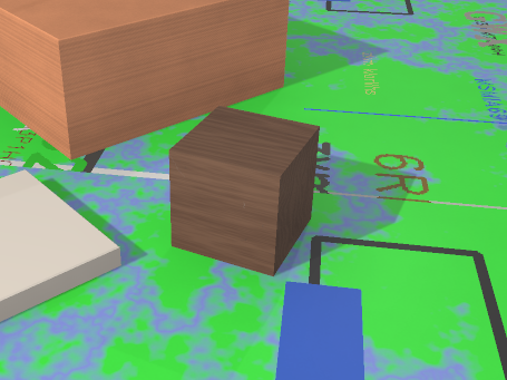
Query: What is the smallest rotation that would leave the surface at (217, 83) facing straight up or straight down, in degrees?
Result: 90 degrees
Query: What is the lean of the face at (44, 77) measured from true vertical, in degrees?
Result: 0 degrees
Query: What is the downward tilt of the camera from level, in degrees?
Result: 31 degrees
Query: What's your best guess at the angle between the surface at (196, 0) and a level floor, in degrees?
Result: 1 degree
